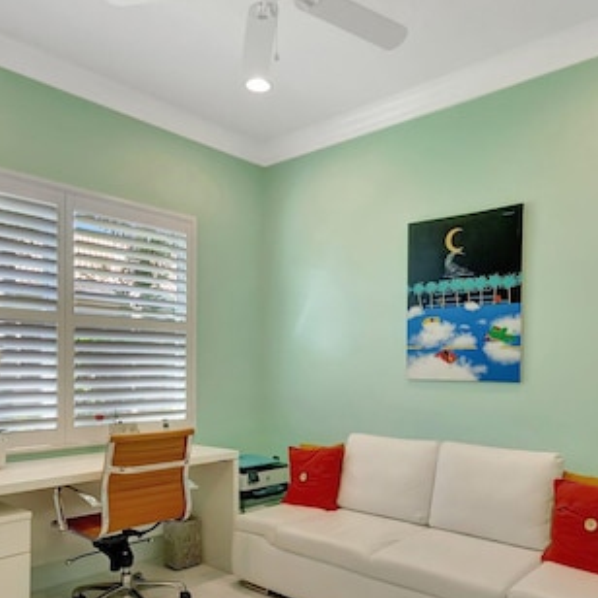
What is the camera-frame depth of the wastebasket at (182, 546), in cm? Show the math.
Opposite edges: (182, 520), (182, 570)
Physical size parallel to the image plane ≈ 33.3 cm
Apparent size = 570 - 520 = 50 px
Focal length ≈ 550 px
Distance = focal length × physical size / apparent size = 550 × 33.3 / 50 = 366.3 cm
